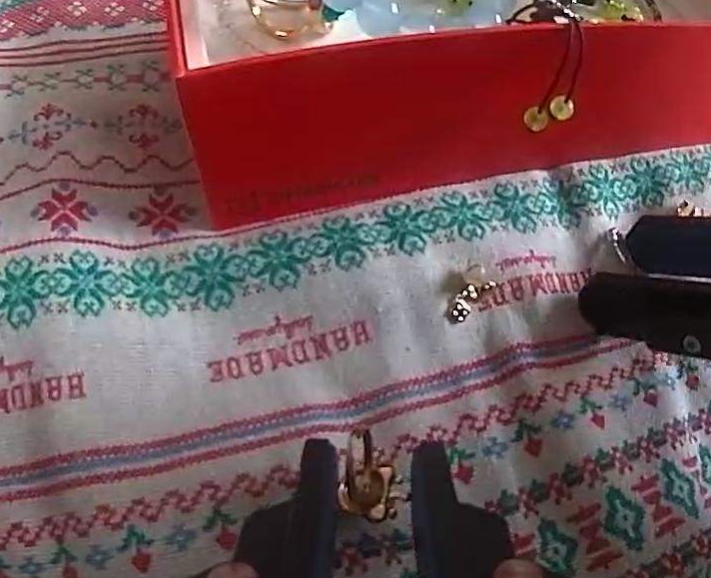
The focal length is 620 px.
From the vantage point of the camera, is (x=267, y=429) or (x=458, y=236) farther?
(x=458, y=236)

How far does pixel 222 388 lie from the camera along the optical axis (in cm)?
14.0

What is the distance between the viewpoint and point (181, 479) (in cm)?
12.5

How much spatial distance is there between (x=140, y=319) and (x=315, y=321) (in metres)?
0.043

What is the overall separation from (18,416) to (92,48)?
131mm

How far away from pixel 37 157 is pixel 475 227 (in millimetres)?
125

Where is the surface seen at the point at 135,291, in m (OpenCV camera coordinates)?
(-0.055, 0.000, 0.147)

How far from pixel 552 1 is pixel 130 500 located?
0.163 m

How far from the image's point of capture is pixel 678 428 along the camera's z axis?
141 millimetres

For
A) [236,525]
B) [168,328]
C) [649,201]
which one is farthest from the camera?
[649,201]

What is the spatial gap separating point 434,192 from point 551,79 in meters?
0.047

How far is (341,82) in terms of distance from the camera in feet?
0.422

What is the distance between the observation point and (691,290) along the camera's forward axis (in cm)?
13.0

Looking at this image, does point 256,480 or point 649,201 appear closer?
point 256,480

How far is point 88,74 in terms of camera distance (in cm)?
18.1

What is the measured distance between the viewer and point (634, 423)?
0.141 metres

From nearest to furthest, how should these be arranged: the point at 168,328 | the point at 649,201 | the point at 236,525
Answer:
the point at 236,525 < the point at 168,328 < the point at 649,201

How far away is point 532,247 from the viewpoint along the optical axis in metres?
0.166

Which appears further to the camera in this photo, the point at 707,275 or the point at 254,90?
the point at 707,275

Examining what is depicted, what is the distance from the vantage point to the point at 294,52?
4.67 inches

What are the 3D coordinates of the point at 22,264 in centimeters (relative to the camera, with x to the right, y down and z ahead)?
(-8.3, -0.7, 13.7)

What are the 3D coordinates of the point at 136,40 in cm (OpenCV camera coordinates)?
(-7.7, -8.8, 19.5)

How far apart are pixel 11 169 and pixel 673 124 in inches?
7.95
